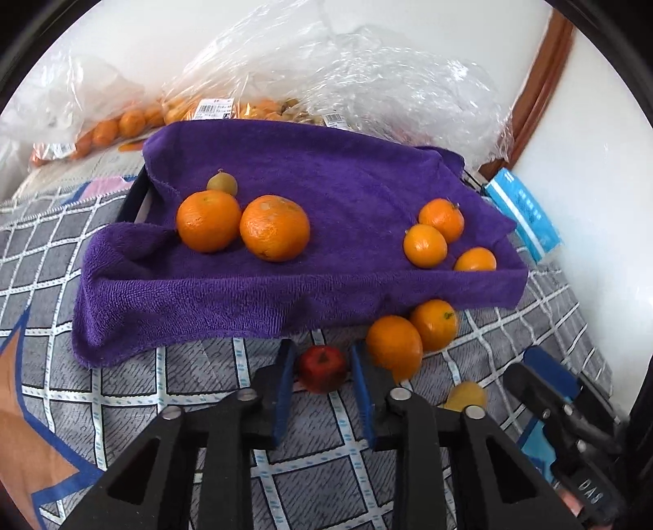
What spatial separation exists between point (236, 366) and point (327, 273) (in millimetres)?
78

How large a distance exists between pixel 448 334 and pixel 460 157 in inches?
11.65

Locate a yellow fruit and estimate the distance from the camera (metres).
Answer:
[465, 395], 0.113 metres

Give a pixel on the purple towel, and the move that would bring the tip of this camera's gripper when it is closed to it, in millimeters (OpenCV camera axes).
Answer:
(327, 183), offset (5, -127, 89)

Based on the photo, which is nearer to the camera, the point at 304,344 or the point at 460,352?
the point at 304,344

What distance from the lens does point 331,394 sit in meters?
0.116

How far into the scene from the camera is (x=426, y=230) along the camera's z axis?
170 mm

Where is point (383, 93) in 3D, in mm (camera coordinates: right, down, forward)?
(78, -241, 245)

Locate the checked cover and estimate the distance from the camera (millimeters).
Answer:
[203,366], 106 millimeters

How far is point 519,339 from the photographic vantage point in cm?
17.5

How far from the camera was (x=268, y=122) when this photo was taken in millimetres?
214

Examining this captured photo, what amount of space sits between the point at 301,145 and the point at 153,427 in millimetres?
264

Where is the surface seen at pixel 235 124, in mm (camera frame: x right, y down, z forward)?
(-86, -157, 201)

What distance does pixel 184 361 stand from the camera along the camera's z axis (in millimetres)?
105

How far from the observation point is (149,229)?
113 mm

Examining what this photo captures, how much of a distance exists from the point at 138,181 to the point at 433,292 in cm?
20.4

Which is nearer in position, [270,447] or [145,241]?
[270,447]

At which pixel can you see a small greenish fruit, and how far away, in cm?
(221,183), 15.5 cm

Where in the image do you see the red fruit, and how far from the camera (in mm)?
(322, 368), 109 mm

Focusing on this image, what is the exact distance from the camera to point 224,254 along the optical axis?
14.2 cm

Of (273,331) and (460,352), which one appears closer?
(273,331)

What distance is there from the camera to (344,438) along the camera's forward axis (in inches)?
4.05
